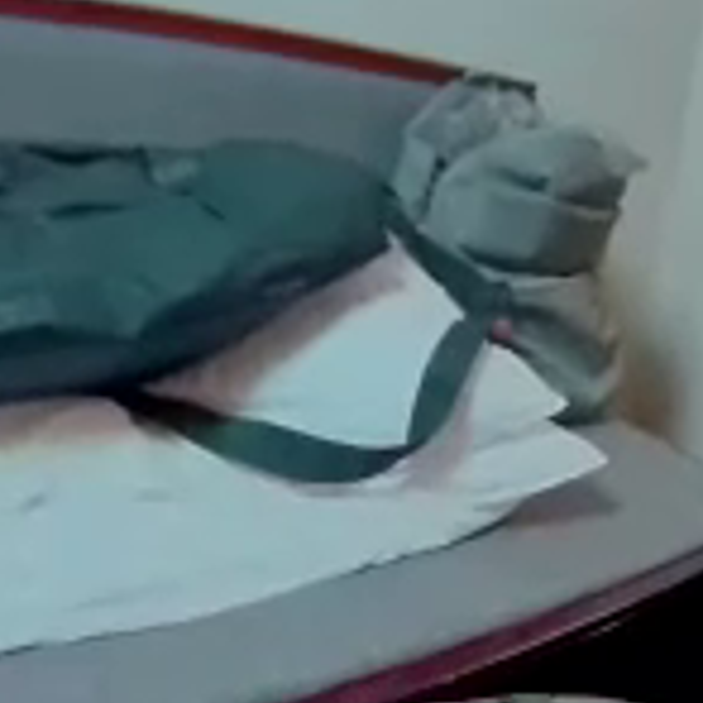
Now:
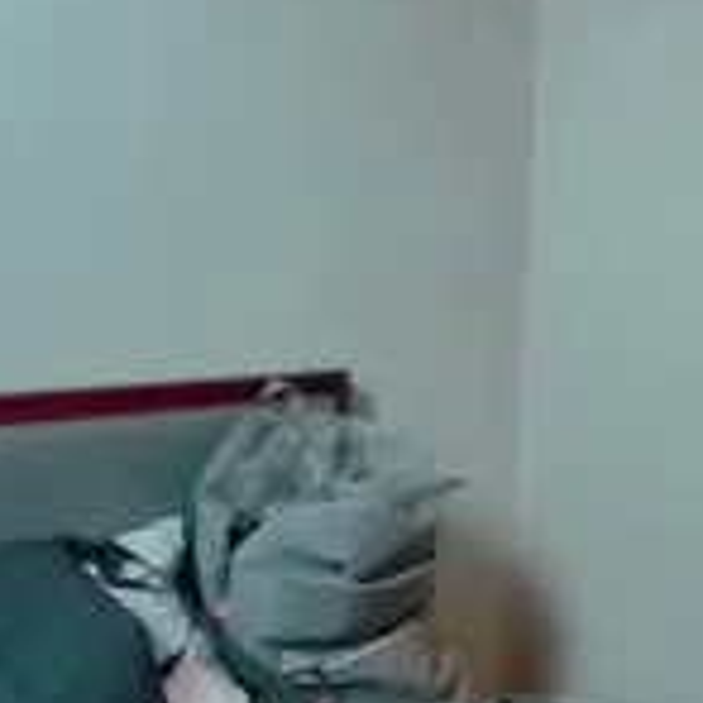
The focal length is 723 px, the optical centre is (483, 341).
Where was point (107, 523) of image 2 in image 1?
[323, 141]
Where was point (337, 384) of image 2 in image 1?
[527, 91]
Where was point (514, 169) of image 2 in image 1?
out of view
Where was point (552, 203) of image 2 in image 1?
out of view
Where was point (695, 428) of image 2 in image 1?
out of view
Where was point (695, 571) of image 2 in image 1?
out of view
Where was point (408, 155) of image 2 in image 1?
out of view
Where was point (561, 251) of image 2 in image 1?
out of view
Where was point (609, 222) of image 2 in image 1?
out of view
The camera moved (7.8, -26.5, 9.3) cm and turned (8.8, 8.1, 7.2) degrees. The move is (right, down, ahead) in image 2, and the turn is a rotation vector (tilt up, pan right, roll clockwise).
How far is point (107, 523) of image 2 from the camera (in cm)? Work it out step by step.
Same point in image 1: (323, 141)
Lens distortion: too large to triangulate
Depth ≈ 75.6 cm
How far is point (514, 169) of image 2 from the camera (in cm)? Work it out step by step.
Same point in image 1: out of view, so can't triangulate
Depth ≈ 132.8 cm
